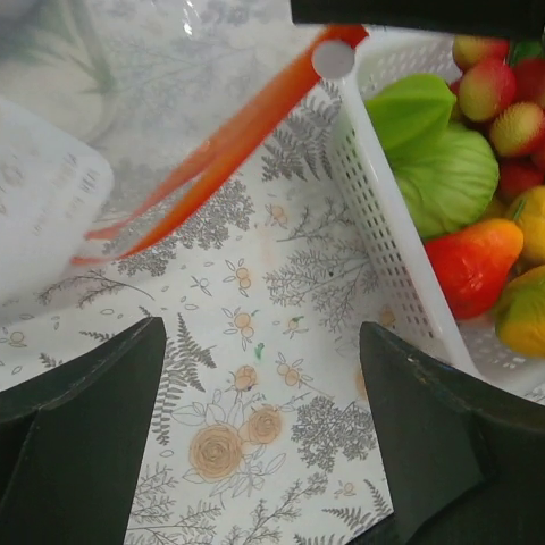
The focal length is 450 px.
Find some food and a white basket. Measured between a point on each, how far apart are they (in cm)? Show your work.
Food: pixel (471, 260), depth: about 29.9 cm
White basket: pixel (388, 57), depth: about 30.6 cm
Difference in the image plane: about 15.1 cm
Depth difference = 30.6 - 29.9 = 0.7 cm
Total distance = sqrt(difference in the image plane^2 + depth difference^2) = sqrt(15.1^2 + 0.7^2) = 15.1 cm
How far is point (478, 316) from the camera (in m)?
0.317
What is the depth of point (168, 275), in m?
0.332
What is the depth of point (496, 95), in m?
0.298
